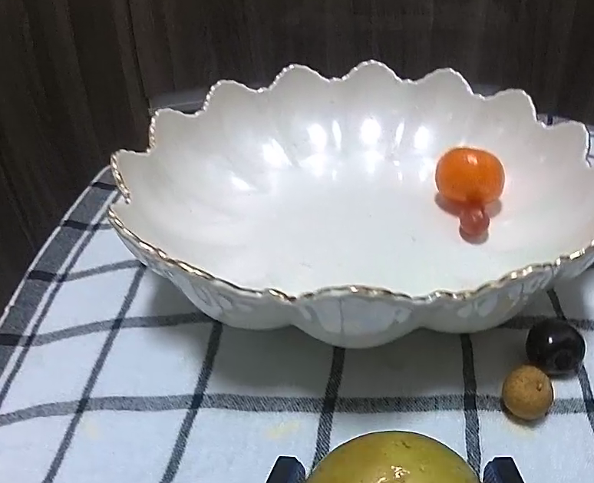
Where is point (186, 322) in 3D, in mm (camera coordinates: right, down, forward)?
(-59, 41, 244)

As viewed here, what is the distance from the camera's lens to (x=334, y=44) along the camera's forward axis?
0.697 metres

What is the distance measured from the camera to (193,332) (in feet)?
0.781

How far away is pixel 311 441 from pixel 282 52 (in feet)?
2.159

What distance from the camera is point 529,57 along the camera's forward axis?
2.130 feet

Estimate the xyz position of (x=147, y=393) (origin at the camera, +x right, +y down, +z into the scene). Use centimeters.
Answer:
(-7.3, 6.8, 20.9)

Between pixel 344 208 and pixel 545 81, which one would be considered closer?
pixel 344 208

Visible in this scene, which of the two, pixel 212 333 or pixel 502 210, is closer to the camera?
pixel 212 333

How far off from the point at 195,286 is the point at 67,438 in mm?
103

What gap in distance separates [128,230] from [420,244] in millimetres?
161

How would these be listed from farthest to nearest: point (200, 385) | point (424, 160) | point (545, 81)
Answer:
point (545, 81) → point (424, 160) → point (200, 385)

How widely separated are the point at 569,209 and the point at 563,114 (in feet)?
1.856

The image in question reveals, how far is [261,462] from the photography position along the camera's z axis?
0.174 metres

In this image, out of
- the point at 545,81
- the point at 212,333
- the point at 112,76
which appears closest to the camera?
the point at 212,333

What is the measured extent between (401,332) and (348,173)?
0.194 meters

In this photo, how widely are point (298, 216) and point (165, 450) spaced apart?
0.169 m

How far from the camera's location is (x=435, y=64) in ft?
2.265

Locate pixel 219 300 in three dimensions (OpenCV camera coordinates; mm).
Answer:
(-29, 21, 176)

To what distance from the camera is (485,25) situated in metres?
0.636

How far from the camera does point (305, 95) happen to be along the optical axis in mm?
373

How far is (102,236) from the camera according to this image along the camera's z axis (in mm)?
324

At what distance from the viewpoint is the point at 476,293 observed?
0.154 meters

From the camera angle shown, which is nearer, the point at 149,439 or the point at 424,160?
the point at 149,439
